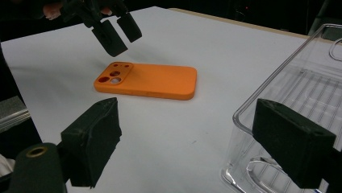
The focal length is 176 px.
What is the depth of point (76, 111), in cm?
23.2
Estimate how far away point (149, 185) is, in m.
0.153
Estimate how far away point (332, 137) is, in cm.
6.1
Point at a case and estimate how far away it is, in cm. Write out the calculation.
Position in the image: (149, 80)
Opposite edges: (99, 75), (195, 84)
Apparent size = √((195 − 99)² + (84 − 75)²) = 96 px
Physical size ≈ 14.9 cm
Distance = focal length × physical size / apparent size = 176 × 14.9 / 96 = 27.3 cm
